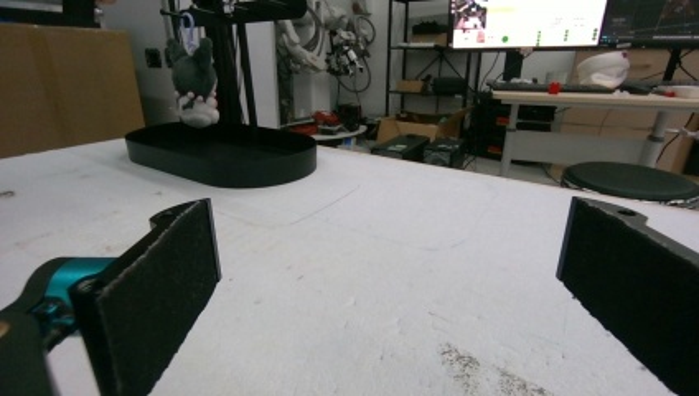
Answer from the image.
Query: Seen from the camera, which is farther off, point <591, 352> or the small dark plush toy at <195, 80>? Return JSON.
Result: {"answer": "small dark plush toy at <195, 80>"}
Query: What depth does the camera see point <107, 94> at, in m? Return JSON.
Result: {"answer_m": 1.810}
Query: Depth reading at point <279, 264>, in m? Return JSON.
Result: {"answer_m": 0.246}
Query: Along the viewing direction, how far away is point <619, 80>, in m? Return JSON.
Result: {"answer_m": 1.450}
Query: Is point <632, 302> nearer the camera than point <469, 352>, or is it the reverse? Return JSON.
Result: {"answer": "point <632, 302>"}
